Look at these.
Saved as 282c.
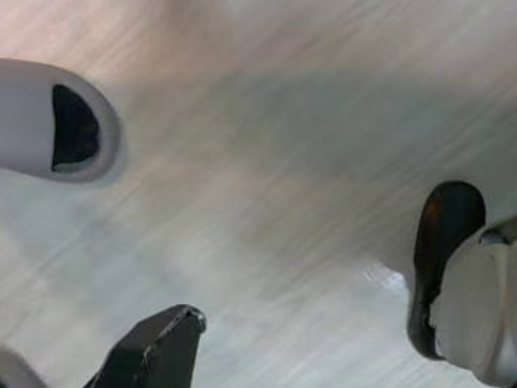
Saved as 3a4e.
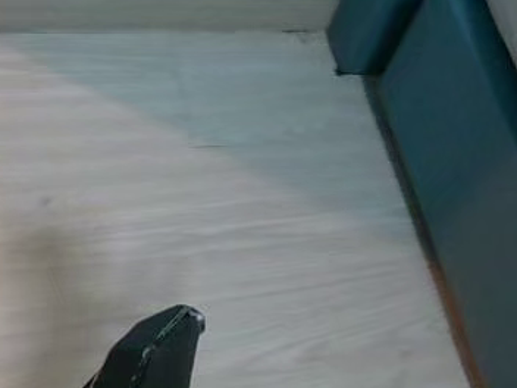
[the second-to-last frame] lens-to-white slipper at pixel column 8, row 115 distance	541 mm.
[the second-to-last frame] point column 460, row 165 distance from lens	583 mm.
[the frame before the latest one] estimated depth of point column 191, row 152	610 mm.
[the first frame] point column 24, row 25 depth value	622 mm.
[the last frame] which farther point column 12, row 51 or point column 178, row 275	Point column 12, row 51.
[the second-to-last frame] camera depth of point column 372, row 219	596 mm.
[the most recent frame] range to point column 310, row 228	758 mm.
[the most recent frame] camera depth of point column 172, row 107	815 mm.
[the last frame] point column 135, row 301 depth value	632 mm.
